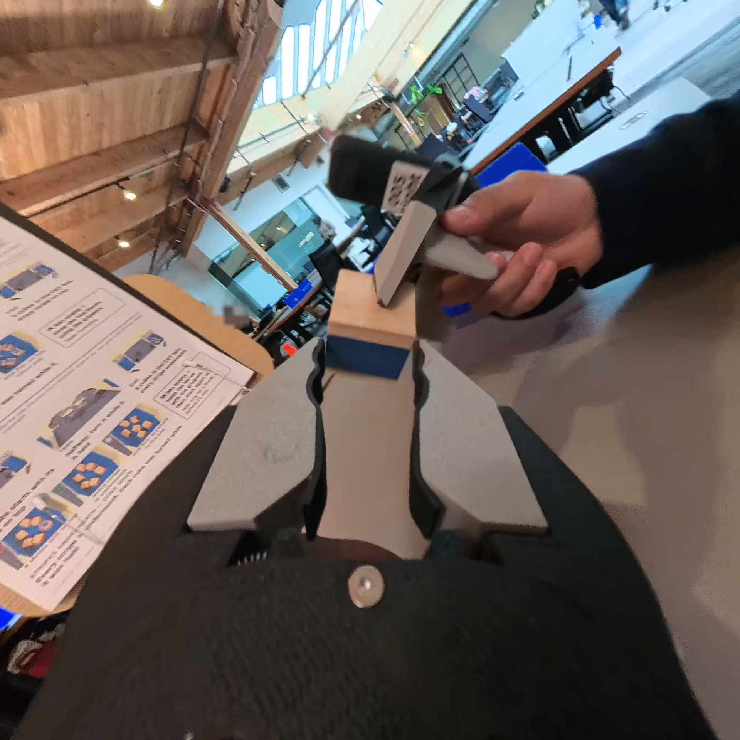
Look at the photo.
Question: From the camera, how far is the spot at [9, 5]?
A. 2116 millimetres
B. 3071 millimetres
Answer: A.

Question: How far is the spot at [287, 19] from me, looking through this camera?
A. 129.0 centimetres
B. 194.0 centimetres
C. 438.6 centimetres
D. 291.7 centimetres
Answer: D.

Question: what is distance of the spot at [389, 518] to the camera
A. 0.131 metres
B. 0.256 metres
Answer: B.

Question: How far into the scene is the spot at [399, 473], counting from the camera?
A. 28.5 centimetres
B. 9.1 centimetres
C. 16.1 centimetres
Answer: A.

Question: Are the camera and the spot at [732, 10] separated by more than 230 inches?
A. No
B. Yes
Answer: A.

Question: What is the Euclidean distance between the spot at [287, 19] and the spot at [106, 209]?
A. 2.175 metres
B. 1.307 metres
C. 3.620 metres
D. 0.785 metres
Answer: C.

